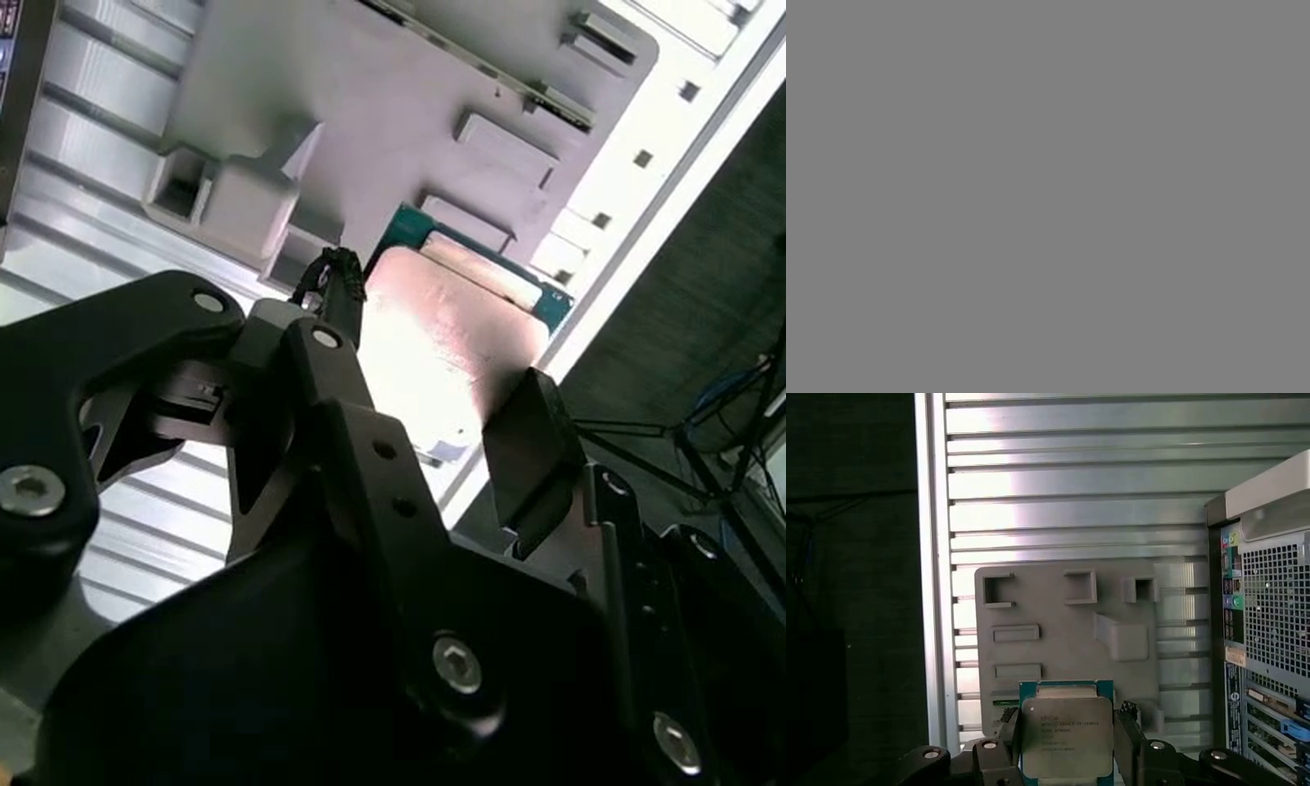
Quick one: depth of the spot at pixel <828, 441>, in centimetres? ~121.2 centimeters
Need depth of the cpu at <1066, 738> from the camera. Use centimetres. ~14.9 centimeters
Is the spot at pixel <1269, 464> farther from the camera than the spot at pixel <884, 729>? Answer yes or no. no
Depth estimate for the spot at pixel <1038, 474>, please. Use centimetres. ~39.5 centimeters
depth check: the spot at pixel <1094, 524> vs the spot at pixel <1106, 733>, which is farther the spot at pixel <1094, 524>
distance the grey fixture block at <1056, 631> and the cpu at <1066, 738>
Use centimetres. ~24.2 centimeters
